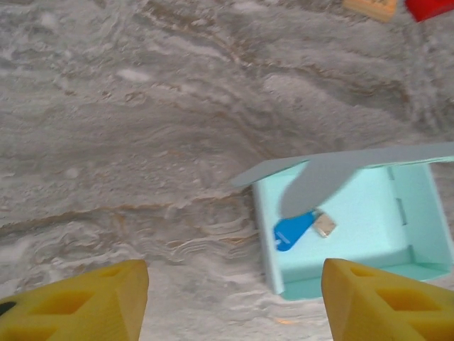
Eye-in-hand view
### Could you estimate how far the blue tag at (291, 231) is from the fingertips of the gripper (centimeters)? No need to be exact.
Approx. 17 centimeters.

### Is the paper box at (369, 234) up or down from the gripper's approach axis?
Down.

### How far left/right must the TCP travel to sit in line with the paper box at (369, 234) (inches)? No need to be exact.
Right by 5 inches.

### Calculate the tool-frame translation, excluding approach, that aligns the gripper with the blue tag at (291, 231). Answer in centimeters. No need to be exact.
Right by 5 centimeters, then down by 9 centimeters.

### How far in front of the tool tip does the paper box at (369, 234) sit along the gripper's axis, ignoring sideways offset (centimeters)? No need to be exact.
Approx. 15 centimeters.

